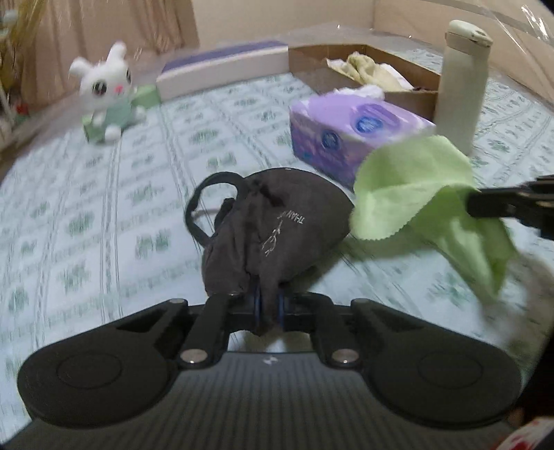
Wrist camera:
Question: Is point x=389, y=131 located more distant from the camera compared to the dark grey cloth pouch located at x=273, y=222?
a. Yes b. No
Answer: a. Yes

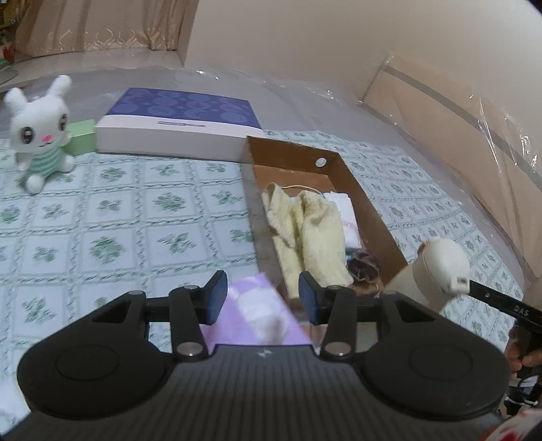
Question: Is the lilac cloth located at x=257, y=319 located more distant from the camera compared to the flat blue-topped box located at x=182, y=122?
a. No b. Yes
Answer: a. No

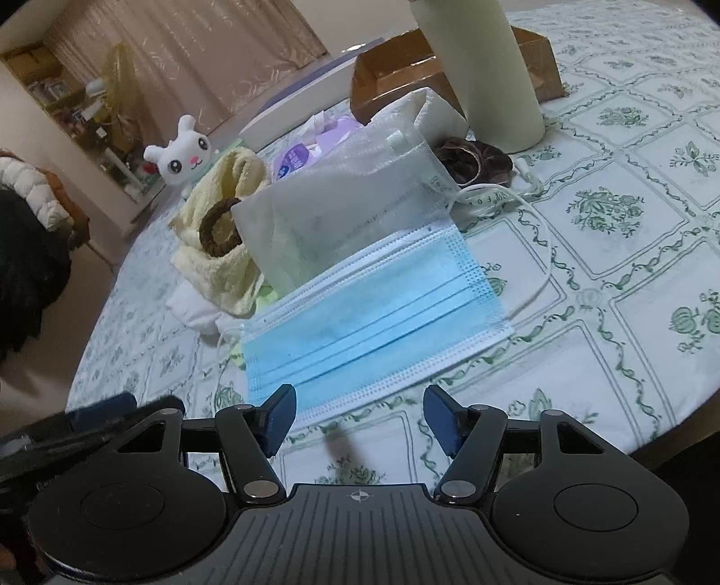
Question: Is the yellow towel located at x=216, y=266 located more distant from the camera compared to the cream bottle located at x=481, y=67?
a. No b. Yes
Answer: b. Yes

